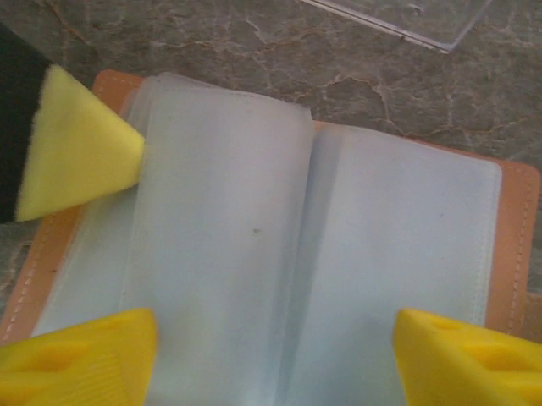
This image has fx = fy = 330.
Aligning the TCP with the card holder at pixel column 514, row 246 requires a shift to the right.
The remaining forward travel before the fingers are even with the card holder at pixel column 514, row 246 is 3 centimeters.
